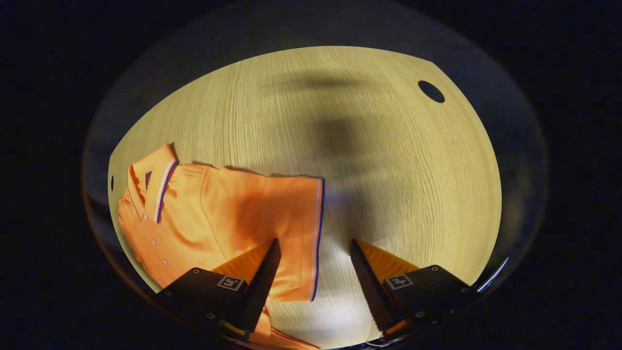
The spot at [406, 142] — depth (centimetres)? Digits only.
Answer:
13.7
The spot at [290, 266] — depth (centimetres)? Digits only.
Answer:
12.6
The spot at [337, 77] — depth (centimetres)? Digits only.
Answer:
15.2
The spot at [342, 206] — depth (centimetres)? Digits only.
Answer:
13.3
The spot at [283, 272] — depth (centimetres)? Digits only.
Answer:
12.5
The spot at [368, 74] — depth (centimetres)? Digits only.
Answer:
15.2
